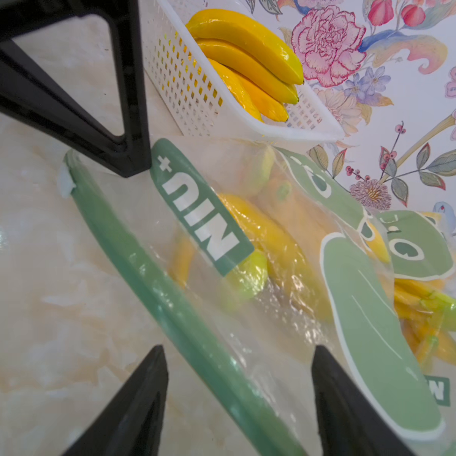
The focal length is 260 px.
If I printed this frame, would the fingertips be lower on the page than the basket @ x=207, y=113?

Yes.

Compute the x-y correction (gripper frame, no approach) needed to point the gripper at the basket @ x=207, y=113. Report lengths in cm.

Move 4.3 centimeters to the left and 5.8 centimeters up.

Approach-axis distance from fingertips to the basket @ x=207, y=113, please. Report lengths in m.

0.246 meters ahead.

